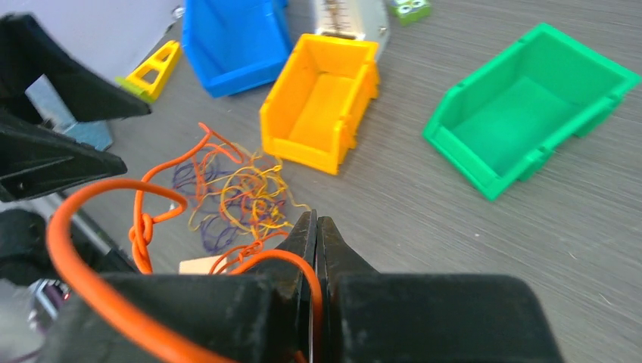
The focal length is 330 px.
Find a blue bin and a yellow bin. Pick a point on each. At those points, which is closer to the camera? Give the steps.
Blue bin: pixel (237, 43), depth: about 62.5 cm
Yellow bin: pixel (324, 90), depth: about 52.6 cm
Depths: 52.6 < 62.5
Answer: yellow bin
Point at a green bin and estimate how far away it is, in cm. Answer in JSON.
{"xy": [546, 91], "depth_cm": 42.3}
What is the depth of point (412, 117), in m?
0.469
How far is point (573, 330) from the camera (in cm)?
32.7
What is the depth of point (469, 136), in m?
0.431
